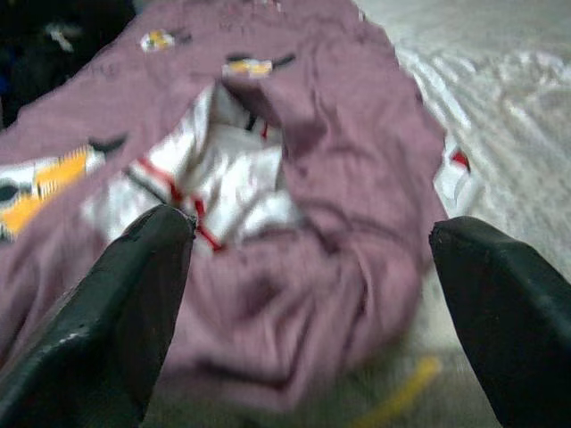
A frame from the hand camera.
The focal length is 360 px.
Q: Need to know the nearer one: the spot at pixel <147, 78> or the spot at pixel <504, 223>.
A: The spot at pixel <504, 223>
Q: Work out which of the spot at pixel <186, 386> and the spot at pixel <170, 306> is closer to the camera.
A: The spot at pixel <170, 306>
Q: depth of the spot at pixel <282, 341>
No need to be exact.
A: 19 centimetres
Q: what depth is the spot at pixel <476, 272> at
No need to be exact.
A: 8 centimetres
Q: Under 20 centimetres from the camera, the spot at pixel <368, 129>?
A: Nope
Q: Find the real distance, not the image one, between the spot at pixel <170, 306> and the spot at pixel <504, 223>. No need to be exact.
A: 32 centimetres
